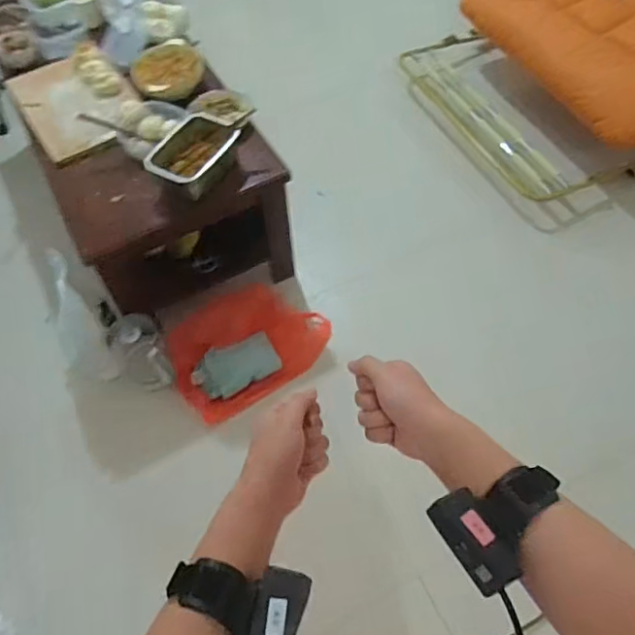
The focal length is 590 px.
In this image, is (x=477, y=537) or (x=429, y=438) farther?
(x=429, y=438)

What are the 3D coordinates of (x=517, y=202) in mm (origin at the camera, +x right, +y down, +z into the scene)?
(635, -366, 1862)

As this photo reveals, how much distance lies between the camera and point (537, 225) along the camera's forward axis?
1.826 m

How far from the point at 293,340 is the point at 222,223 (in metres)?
0.361

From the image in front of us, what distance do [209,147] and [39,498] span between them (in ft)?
3.070

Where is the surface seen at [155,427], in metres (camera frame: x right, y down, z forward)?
(-0.410, 0.279, 1.484)

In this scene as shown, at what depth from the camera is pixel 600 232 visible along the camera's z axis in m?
1.752

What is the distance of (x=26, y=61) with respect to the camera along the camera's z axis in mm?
1629

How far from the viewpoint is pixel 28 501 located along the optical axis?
1.392 meters

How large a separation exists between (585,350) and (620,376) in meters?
0.128

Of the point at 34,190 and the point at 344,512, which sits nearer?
the point at 344,512

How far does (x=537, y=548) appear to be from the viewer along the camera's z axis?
1.364ft

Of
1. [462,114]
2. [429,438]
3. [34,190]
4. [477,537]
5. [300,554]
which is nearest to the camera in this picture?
[477,537]

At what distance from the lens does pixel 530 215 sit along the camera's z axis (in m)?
1.834

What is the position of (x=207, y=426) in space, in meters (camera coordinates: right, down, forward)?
(-0.275, 0.273, 1.462)

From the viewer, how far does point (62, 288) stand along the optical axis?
141.7 centimetres

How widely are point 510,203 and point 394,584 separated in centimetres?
122.3

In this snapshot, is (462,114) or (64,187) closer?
(64,187)

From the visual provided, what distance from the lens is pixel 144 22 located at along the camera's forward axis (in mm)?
1689

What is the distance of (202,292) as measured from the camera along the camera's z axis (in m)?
1.597

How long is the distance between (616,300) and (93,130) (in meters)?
1.534

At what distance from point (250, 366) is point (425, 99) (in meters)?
1.141

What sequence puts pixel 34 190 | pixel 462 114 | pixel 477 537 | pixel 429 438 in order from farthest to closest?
pixel 462 114, pixel 34 190, pixel 429 438, pixel 477 537
